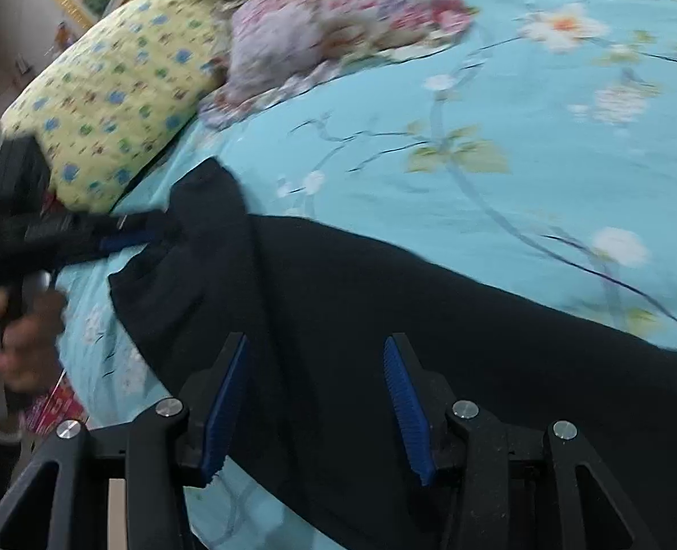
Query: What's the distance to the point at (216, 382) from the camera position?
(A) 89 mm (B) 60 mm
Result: (A) 89 mm
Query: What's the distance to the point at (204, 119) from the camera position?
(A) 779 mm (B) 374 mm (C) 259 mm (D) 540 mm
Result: (D) 540 mm
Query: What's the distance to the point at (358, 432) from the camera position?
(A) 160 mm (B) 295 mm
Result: (A) 160 mm
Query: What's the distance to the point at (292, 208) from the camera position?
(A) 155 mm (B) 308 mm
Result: (B) 308 mm
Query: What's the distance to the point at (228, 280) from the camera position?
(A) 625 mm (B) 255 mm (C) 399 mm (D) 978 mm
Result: (B) 255 mm
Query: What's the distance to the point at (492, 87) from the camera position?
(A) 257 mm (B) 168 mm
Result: (A) 257 mm
